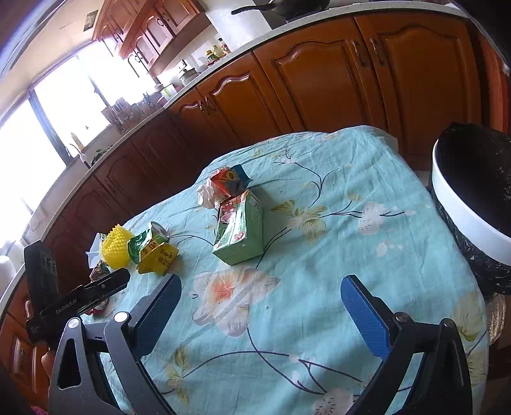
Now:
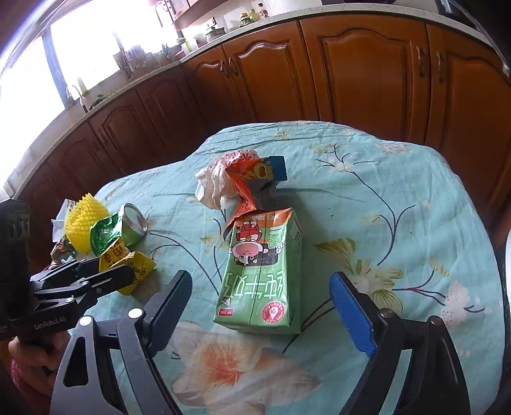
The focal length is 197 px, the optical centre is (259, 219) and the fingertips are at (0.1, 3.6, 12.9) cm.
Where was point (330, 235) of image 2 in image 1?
[279, 202]
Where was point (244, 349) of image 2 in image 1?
[234, 274]
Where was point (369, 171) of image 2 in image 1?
[306, 158]
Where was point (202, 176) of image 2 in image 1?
[199, 190]
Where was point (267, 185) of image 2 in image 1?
[238, 185]
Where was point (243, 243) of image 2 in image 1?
[226, 214]
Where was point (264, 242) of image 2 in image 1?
[236, 210]
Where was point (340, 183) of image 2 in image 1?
[287, 171]
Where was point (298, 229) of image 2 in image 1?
[257, 201]
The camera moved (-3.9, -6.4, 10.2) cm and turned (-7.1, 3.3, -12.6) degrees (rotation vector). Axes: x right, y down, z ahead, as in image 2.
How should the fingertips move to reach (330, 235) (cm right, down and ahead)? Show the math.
Same point in image 1: (279, 202)
Lens distortion: small
Without the rotation = (279, 202) rotated by (7.1, -3.3, 12.6) degrees = (274, 181)
Shift in x = 274 - 330 = -56 px
Pixels from centre = 274 - 259 = 15 px
Depth = (focal length × move right - pixels from centre × move ahead) / shift = (197 × (-3.9) - 15 × 10.2) / (-56) = (-768.3 - 153) / (-56) = -921.3 / (-56) = 16.5 cm
Right of the camera ≈ 6.2 cm
Down from the camera ≈ 1.4 cm
Offset = (right, down, depth) - fingertips = (6.2, 1.4, 16.5) - (0.1, 3.6, 12.9) = (6.1, -2.2, 3.6) cm
If I closed now, would that point be between the fingertips? no
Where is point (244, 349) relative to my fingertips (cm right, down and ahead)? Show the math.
Same point in image 1: (234, 274)
Lens distortion: too large to triangulate
Depth by eye ≈ 11.5 cm
Right of the camera ≈ -1.1 cm
Down from the camera ≈ 9.0 cm
Offset = (right, down, depth) - fingertips = (-1.1, 9.0, 11.5) - (0.1, 3.6, 12.9) = (-1.2, 5.4, -1.4) cm
If I closed now, would that point be between the fingertips? no
